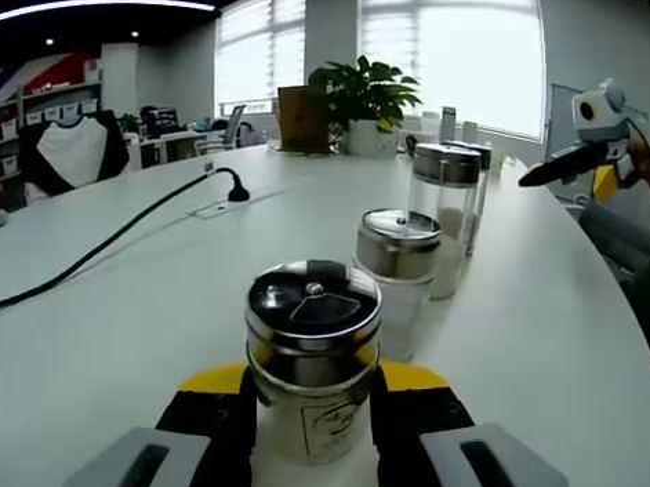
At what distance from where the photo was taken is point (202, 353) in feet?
0.55

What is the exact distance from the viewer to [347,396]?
0.08m

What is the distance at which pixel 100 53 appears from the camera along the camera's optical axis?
2.81 m

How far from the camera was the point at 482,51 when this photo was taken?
1.77 m

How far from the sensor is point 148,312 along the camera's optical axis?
19.7 centimetres

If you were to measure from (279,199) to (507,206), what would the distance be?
1.475 feet

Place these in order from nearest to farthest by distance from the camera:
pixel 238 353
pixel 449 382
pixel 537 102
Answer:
pixel 449 382
pixel 238 353
pixel 537 102

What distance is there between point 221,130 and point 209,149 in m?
0.66

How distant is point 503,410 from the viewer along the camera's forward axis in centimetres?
12.5

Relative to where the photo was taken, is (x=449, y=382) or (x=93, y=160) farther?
(x=93, y=160)

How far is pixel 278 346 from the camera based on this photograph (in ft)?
0.24

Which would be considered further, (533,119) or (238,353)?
(533,119)

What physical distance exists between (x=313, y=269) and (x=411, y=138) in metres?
1.01

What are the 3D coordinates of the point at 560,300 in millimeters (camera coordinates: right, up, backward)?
(238, -58, -216)

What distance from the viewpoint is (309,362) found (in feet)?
0.24

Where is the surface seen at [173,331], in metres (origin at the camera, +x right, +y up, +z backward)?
(-0.109, -0.064, -0.182)

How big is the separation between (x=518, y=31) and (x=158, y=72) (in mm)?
5436

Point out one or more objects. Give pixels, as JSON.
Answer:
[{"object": "white table", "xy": [73, 349]}]
